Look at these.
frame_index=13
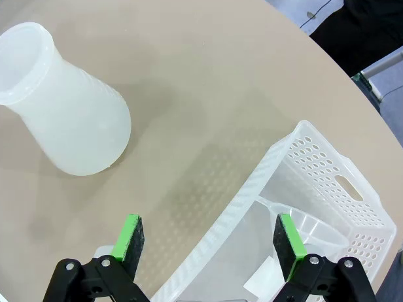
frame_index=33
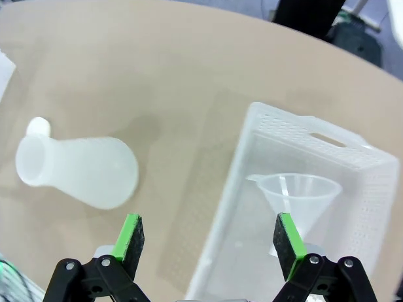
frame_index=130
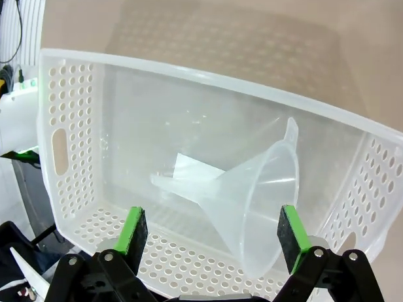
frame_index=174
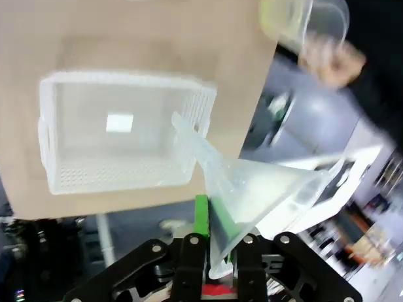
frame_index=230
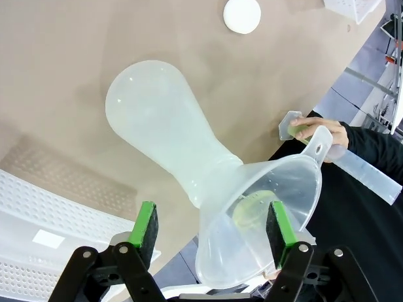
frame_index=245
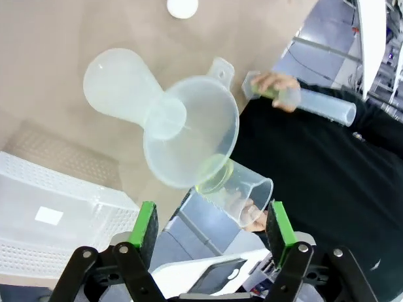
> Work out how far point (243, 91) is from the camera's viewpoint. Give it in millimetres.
555 mm
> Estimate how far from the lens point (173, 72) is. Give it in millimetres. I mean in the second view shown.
360 mm
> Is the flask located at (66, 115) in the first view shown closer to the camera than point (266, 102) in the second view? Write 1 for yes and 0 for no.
1
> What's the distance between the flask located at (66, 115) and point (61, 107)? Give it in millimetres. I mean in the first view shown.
10 mm
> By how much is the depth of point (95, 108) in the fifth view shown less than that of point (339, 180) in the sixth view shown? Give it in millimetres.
205 mm
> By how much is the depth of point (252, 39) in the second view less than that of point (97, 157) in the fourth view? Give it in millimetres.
99 mm
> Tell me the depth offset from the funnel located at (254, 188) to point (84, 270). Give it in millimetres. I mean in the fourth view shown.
1303 mm
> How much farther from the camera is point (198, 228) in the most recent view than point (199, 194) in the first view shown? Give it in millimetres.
2368 mm
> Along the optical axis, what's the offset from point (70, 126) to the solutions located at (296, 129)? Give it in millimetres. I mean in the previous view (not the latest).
156 mm
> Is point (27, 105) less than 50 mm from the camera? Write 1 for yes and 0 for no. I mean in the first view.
0
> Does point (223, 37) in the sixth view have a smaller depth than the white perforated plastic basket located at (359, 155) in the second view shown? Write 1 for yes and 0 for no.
0
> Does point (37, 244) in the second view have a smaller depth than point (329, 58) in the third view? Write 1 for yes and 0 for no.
0
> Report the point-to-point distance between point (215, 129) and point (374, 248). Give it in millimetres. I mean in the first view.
272 mm
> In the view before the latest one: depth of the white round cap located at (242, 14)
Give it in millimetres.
276 mm
